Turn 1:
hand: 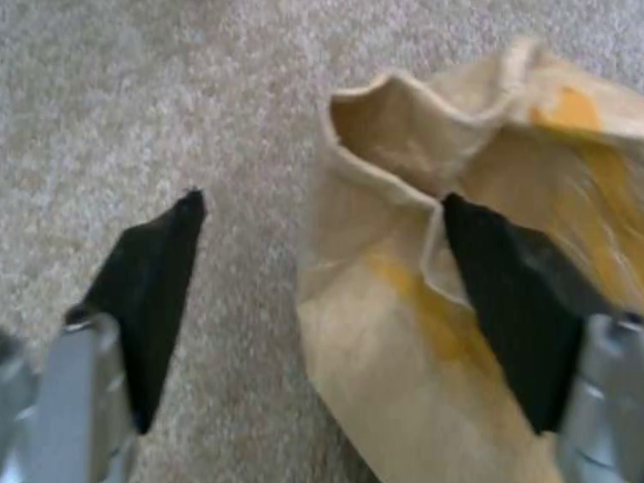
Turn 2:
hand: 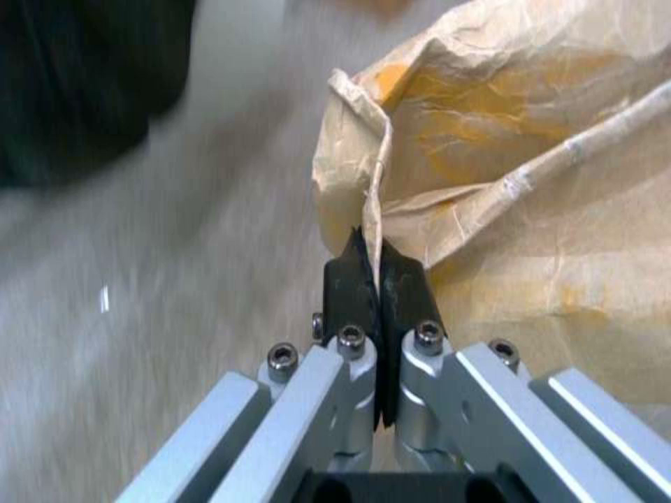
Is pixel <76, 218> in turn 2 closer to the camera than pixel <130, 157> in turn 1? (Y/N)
N
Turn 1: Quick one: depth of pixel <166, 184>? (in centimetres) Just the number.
17.7
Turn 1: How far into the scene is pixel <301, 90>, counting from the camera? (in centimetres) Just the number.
19.6
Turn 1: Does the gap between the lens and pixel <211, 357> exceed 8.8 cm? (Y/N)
Y
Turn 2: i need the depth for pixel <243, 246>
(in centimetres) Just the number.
36.6
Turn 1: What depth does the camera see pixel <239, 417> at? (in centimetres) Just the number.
14.9
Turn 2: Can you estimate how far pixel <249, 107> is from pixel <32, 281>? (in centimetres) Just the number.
30.7
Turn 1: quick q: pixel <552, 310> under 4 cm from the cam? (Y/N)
N
